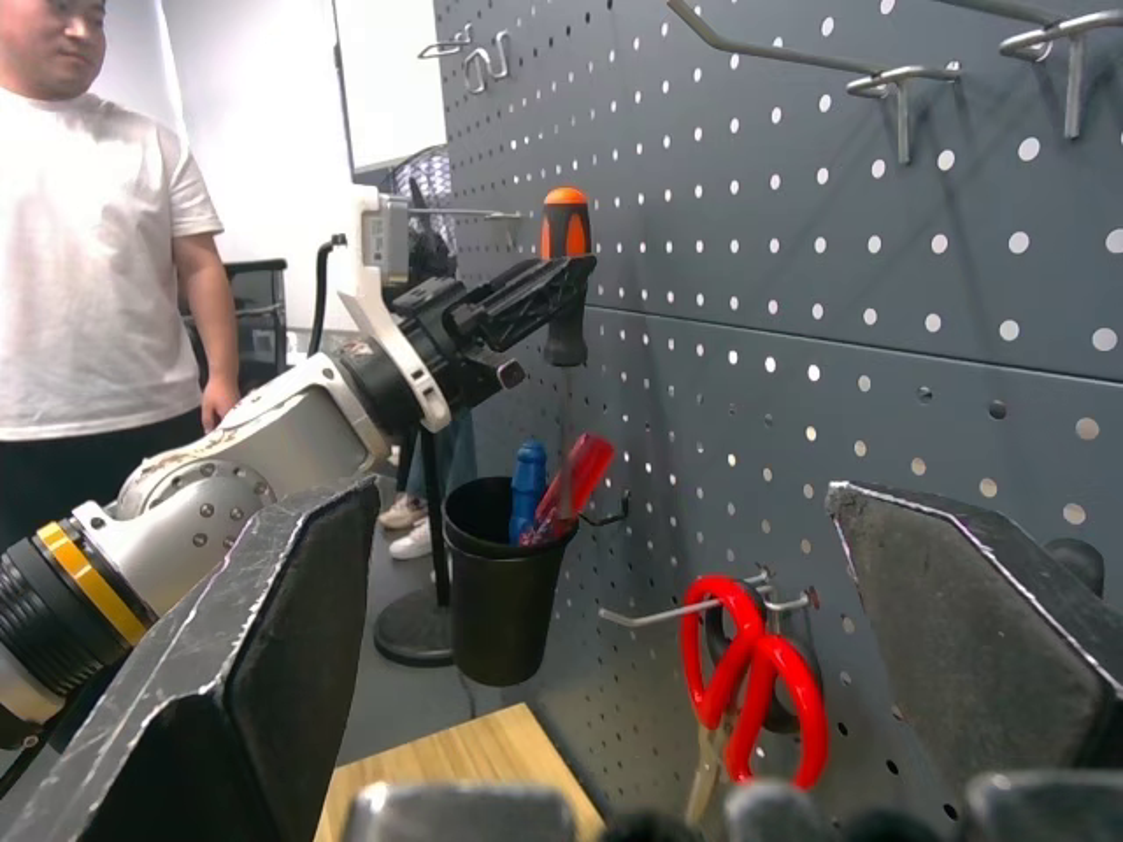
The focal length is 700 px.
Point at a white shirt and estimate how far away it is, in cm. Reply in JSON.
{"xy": [88, 228], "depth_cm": 103.7}
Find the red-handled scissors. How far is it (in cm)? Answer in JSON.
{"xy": [753, 677], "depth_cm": 29.6}
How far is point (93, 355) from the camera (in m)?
1.066
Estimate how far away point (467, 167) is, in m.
0.595
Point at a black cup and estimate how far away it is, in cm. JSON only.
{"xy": [495, 597], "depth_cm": 40.1}
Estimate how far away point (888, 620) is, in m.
0.092
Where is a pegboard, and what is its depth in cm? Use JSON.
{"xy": [843, 316], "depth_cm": 25.6}
